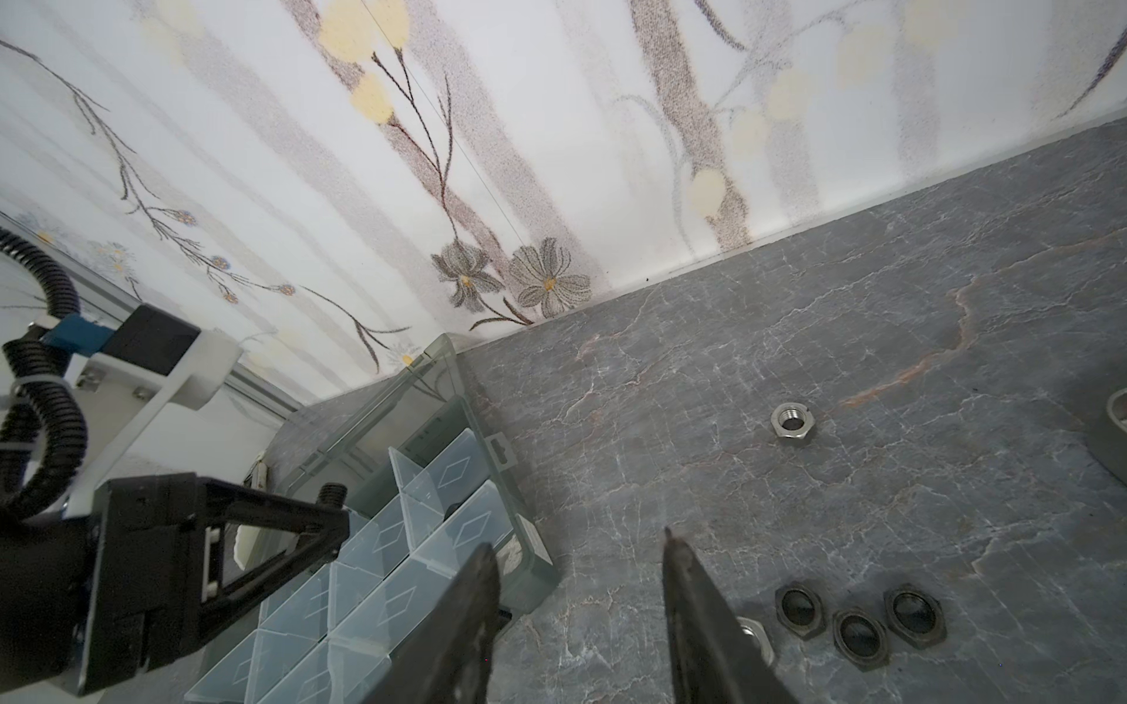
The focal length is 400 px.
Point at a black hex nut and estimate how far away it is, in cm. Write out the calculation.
Location: (913, 612)
Opposite edges: (889, 625), (940, 607)
Apparent span = √((940 − 889)² + (625 − 607)²) = 54 px
Physical span ≈ 2.3 cm
Depth = focal length × physical span ÷ apparent span = 400 × 2.3 ÷ 54 = 17.0 cm
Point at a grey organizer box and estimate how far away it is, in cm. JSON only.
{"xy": [338, 619], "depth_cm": 28.9}
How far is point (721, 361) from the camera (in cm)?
32.5
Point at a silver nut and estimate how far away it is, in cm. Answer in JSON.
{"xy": [792, 419], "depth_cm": 26.6}
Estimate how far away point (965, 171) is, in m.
0.326
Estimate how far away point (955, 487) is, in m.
0.205
